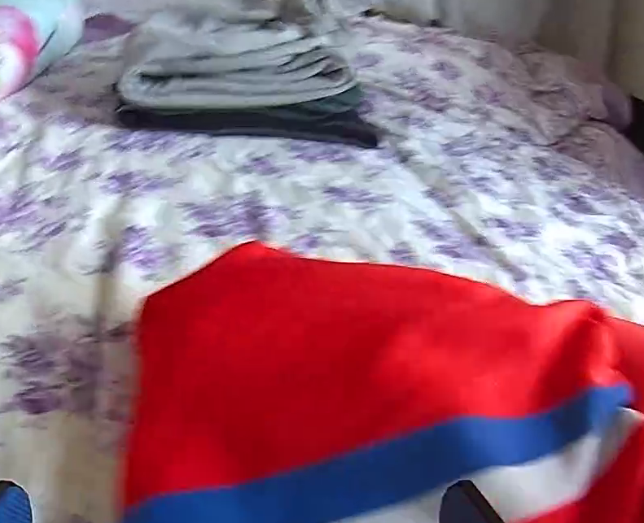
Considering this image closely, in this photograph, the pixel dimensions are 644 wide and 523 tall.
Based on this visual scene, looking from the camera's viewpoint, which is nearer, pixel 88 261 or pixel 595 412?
pixel 595 412

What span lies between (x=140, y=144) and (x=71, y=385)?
290 millimetres

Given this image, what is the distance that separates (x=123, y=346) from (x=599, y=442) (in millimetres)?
195

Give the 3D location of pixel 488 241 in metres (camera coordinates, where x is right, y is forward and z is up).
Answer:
(0.131, 0.381, 0.019)

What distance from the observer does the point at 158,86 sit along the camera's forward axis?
0.438m

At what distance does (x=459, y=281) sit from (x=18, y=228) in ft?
0.812

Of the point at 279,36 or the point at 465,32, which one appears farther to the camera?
the point at 465,32

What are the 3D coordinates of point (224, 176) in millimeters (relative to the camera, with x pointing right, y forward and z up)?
(-73, 377, 67)

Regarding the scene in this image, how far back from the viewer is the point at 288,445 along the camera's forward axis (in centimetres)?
13.5

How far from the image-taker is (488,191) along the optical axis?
49.4 centimetres

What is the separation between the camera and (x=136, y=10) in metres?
0.743

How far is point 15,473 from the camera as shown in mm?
136

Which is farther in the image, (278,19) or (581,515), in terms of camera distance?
(278,19)

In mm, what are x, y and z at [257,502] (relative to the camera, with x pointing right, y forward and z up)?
(-16, 123, -65)

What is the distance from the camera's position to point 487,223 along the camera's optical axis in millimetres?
418

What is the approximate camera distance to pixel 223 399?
14.4 cm

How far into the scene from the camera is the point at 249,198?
34.9 cm

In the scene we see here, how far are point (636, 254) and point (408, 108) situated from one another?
370 millimetres

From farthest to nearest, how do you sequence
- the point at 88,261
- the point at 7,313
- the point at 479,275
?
the point at 479,275 → the point at 88,261 → the point at 7,313

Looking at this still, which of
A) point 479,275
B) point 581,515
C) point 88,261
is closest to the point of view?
point 581,515

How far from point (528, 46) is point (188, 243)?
0.886 metres

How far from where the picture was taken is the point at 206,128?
0.457 meters

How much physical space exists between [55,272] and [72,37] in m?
0.599
